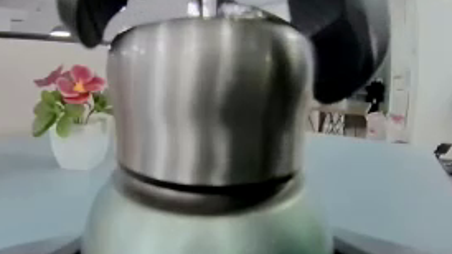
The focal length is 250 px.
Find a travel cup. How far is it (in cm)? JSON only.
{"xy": [205, 249], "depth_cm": 6.4}
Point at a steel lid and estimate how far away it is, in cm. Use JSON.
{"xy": [208, 101], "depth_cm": 6.2}
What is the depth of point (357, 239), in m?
0.083
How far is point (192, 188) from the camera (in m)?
0.069
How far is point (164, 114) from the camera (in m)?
0.066
